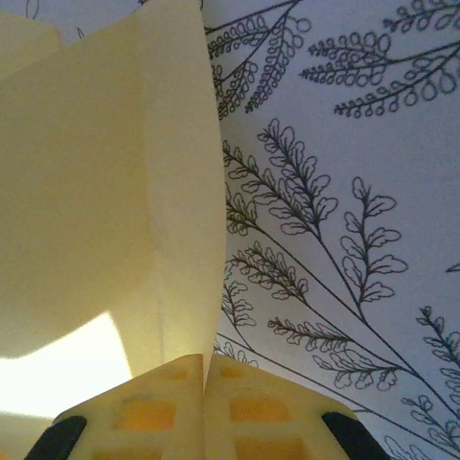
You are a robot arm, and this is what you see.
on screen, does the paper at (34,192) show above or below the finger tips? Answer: Above.
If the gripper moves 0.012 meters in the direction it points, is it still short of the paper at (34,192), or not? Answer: Yes.
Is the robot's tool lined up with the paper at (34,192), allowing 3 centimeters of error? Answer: No.
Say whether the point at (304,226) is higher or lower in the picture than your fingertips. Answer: Higher.
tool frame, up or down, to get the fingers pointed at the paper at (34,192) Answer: Up.
